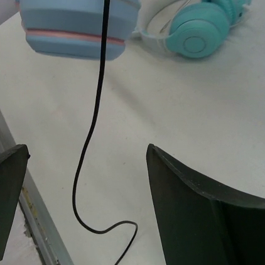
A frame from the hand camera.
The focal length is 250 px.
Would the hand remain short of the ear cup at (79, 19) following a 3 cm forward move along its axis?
Yep.

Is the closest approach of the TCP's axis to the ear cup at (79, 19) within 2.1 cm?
Nope.

